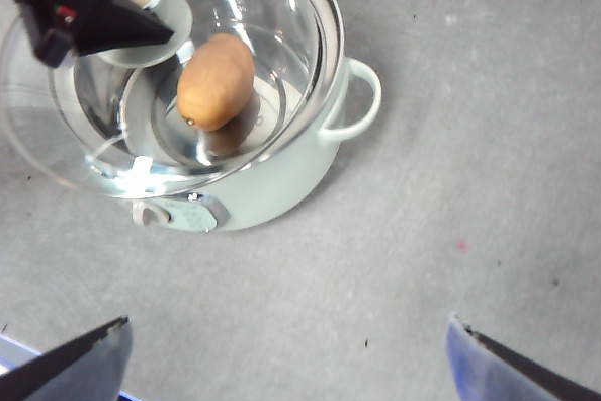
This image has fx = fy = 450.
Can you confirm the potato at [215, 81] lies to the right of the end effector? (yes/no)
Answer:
no
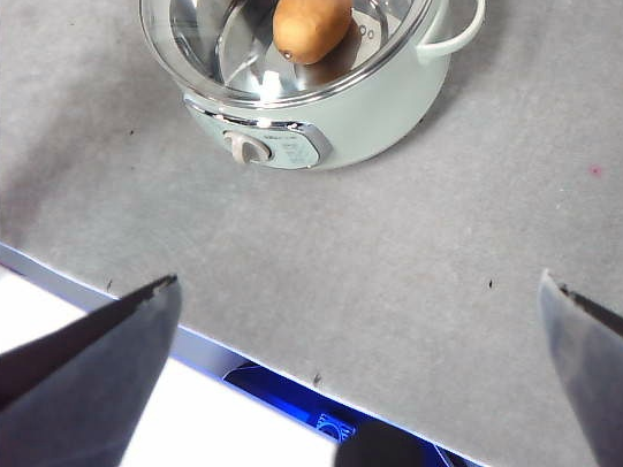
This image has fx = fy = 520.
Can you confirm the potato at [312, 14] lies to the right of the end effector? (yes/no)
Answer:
no
